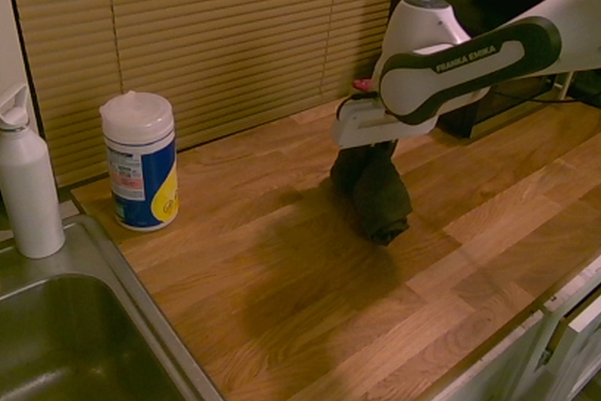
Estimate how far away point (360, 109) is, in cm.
91.1
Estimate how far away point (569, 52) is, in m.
0.635
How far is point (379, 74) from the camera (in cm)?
90.0
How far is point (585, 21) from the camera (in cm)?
62.1
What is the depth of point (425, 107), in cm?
75.0
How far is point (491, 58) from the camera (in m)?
0.675
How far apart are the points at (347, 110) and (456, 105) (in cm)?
18.3
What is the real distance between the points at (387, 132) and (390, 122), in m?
0.020
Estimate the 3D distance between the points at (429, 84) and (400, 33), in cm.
13.9
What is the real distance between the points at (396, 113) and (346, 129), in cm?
15.0
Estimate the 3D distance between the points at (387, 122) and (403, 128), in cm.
4.0
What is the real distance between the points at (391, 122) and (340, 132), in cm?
9.5
